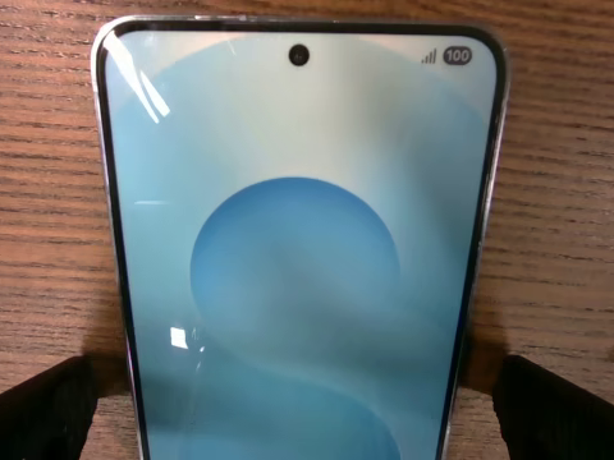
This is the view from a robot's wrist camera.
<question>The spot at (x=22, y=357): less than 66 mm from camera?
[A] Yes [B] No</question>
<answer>[B] No</answer>
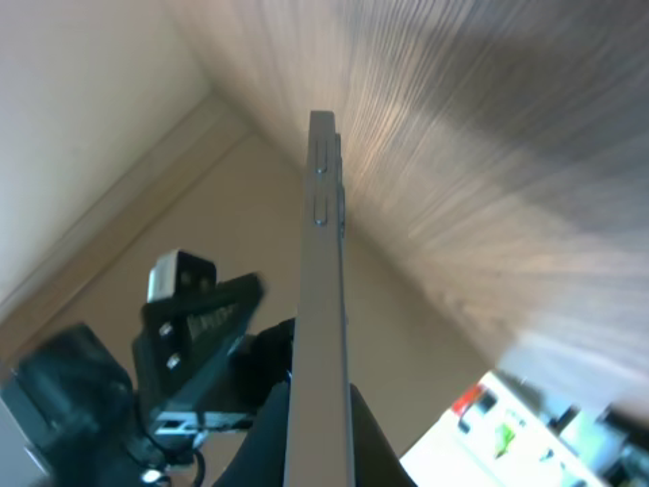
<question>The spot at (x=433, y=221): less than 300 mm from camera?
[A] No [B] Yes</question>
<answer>[A] No</answer>
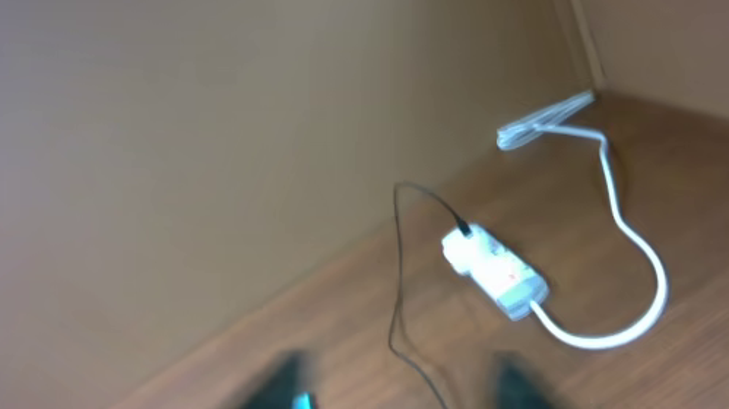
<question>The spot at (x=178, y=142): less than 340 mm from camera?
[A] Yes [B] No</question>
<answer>[B] No</answer>
